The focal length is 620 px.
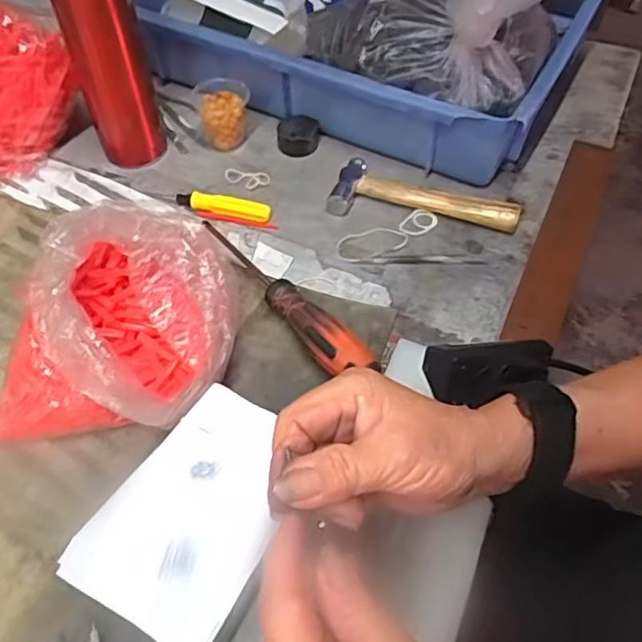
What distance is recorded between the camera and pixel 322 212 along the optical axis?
0.535m

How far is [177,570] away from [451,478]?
155mm

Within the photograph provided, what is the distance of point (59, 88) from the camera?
1.742 feet

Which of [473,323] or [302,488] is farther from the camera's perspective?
[473,323]

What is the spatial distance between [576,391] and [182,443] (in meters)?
0.220

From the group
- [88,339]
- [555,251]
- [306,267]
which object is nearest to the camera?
[88,339]

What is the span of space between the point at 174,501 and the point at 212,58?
0.421 m

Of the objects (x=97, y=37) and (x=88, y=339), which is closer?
(x=88, y=339)

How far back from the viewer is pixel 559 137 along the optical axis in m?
0.590

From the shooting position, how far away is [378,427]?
0.266m

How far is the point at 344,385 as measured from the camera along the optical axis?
0.281m

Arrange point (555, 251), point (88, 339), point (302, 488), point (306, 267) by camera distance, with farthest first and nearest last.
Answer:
point (555, 251), point (306, 267), point (88, 339), point (302, 488)

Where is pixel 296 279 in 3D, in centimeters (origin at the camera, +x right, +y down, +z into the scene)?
(-1.9, -3.2, 48.4)

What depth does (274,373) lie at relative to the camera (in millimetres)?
430

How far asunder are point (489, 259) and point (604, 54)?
1.100 ft

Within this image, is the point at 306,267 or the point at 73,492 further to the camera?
the point at 306,267

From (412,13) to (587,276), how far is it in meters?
0.962

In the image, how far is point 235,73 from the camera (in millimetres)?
583

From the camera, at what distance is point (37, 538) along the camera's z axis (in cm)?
37.0

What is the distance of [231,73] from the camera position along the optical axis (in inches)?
22.98

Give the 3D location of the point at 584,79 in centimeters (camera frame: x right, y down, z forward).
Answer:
(27.5, -25.2, 64.4)

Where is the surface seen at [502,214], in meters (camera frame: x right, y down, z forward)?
(0.150, -0.088, 0.510)

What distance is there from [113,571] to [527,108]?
1.427ft
